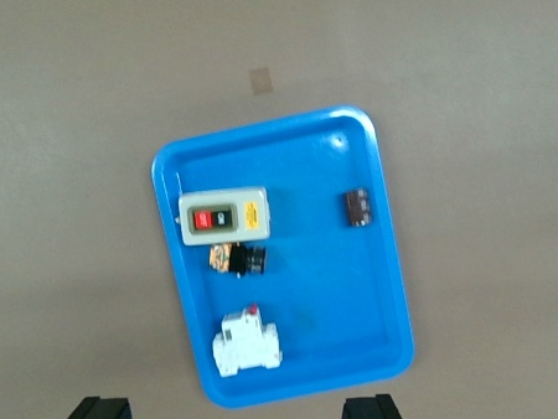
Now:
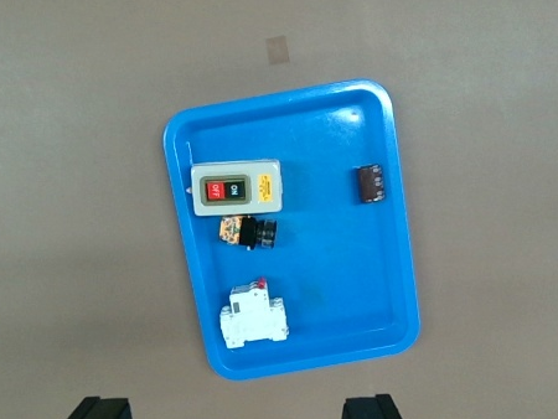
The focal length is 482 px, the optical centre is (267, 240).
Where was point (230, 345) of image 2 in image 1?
[223, 373]
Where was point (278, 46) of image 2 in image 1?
[261, 77]
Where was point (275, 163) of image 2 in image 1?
[261, 190]
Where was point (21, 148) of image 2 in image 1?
[17, 184]
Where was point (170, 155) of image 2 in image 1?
[159, 187]
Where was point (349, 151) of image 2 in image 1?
[335, 176]
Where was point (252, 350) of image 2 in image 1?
[246, 377]
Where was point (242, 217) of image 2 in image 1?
[231, 245]
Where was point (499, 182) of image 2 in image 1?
[487, 202]
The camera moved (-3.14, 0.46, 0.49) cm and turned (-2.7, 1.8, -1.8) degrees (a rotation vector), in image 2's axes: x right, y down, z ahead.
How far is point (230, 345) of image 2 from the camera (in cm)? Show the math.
Same point in image 1: (223, 373)
Lens distortion: small
Without the rotation = (223, 373) rotated by (2.7, -1.8, 1.8) degrees = (205, 348)
Parallax in x = 205 - 230 = -25 px
Pixels from centre = 205 - 267 = -62 px
Depth = (focal length · move right - pixels from centre · move ahead) / parallax = (482 · (-3.14) - (-62) · 0.49) / (-25) = (-1513.48 - (-30.38)) / (-25) = -1483.1 / (-25) = 59.3 cm
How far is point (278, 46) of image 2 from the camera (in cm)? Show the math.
Same point in image 1: (261, 77)
Lens distortion: small
Without the rotation = (261, 77) rotated by (2.7, -1.8, 1.8) degrees = (251, 51)
Parallax in x = 251 - 278 = -27 px
Pixels from centre = 251 - 267 = -16 px
Depth = (focal length · move right - pixels from centre · move ahead) / parallax = (482 · (-3.14) - (-16) · 0.49) / (-27) = (-1513.48 - (-7.84)) / (-27) = -1505.64 / (-27) = 55.8 cm
